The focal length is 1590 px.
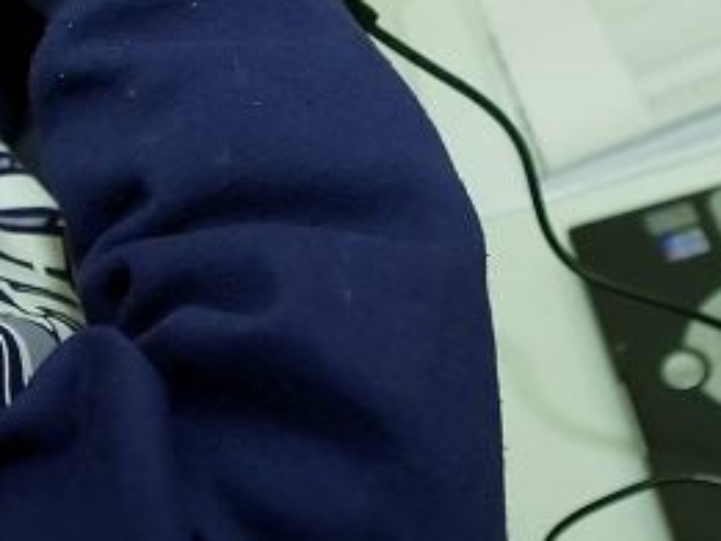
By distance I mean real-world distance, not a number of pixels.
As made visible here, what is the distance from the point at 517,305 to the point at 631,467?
129 millimetres

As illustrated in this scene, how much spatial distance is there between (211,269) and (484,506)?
0.41 ft

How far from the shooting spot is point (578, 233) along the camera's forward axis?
917 mm

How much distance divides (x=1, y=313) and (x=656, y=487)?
0.33 meters

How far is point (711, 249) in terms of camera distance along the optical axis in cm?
89

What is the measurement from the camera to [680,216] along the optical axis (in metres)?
0.91

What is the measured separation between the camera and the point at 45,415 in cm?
54

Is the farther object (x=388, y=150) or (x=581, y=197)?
(x=581, y=197)

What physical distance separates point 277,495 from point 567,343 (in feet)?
1.27

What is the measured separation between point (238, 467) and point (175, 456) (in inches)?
0.9

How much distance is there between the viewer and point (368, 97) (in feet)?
1.93

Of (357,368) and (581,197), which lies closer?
(357,368)

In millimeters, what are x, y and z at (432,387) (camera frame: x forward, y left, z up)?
(552, -24, -40)

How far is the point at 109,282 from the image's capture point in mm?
596

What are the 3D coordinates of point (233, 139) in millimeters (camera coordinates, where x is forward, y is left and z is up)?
(565, 45, 47)

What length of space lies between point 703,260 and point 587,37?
226 millimetres

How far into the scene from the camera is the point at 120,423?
53cm

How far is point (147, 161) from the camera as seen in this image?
1.89ft

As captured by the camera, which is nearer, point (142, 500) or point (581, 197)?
point (142, 500)

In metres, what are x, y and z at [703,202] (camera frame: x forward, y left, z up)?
(0.92, -0.19, 0.04)

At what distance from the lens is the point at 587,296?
91 centimetres
